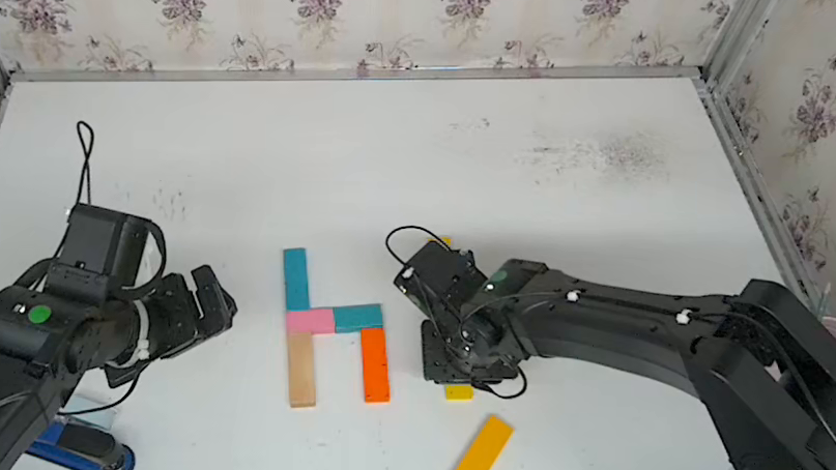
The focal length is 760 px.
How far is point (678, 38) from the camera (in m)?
1.24
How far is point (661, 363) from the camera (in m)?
0.53
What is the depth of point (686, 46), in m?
1.25
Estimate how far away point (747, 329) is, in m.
0.52
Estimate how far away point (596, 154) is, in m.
1.13
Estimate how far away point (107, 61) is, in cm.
124.3
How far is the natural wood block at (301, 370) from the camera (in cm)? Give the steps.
True size: about 9.1 cm
Edge pixels: (301, 331), (301, 408)
Apparent size = 408 - 331 = 77 px
Depth = focal length * true size / apparent size = 760 * 9.1 / 77 = 89.8 cm
